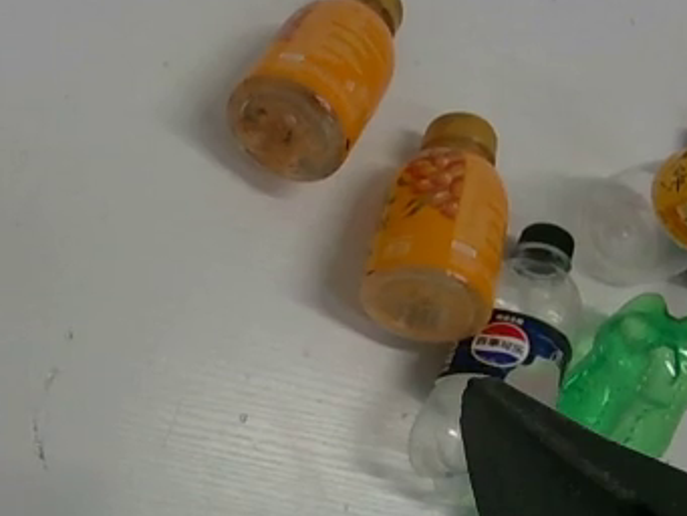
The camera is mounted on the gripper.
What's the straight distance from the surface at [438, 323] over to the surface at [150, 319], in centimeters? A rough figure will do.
roughly 14 centimeters

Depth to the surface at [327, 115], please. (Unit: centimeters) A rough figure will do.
roughly 36 centimeters

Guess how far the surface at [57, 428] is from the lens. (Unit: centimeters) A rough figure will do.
roughly 34 centimeters

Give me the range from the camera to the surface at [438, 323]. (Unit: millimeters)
roughly 378 millimeters

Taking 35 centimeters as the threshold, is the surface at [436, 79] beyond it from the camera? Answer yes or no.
yes

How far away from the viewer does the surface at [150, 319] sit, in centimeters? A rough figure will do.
roughly 37 centimeters

